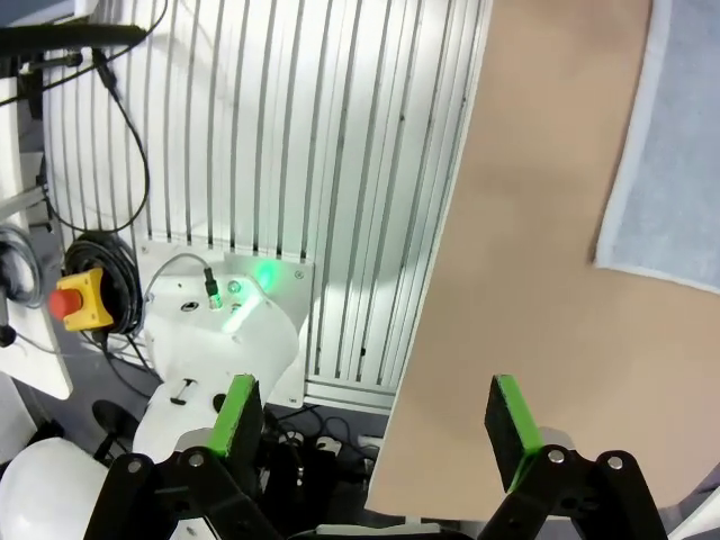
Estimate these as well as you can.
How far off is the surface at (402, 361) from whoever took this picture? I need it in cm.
The depth is 54.1 cm.

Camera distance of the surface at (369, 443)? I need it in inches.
66.9 in, roughly.

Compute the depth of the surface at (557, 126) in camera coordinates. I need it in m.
It's roughly 0.260 m from the lens.

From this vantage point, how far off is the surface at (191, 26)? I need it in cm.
Approximately 36.2 cm.

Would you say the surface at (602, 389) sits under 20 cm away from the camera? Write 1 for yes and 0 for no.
0

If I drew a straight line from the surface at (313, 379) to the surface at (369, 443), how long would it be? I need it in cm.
127.1 cm

